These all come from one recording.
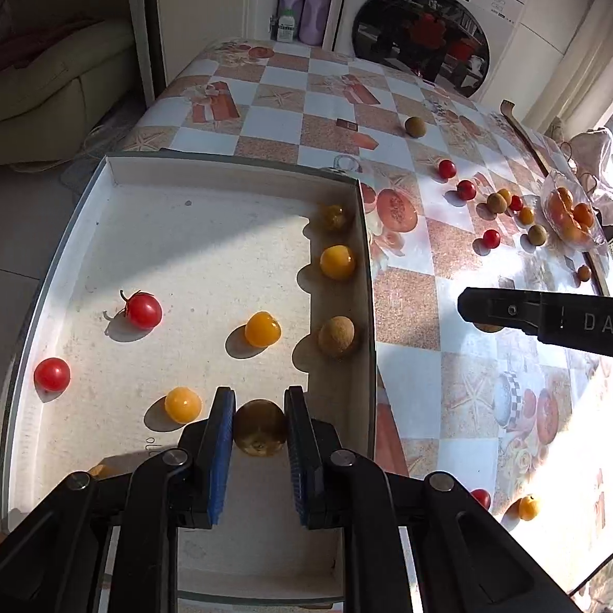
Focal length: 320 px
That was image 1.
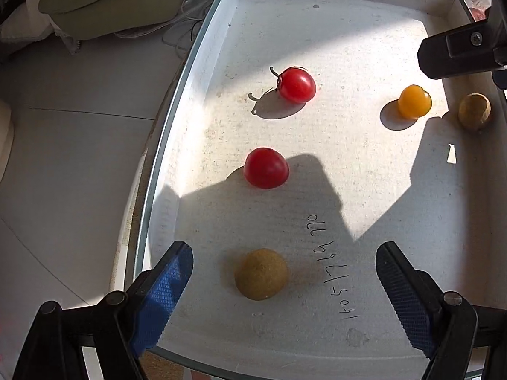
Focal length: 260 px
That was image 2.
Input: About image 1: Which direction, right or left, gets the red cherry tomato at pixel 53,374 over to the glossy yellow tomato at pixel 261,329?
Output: Right.
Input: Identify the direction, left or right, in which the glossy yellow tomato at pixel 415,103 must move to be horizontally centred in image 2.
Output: Left.
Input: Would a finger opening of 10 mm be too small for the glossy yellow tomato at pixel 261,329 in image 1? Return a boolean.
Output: True
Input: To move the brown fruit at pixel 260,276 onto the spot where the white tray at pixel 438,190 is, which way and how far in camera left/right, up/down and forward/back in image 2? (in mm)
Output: 104 mm right, then 37 mm up, then 26 mm forward.
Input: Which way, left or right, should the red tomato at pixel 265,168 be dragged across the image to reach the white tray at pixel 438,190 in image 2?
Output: Right.
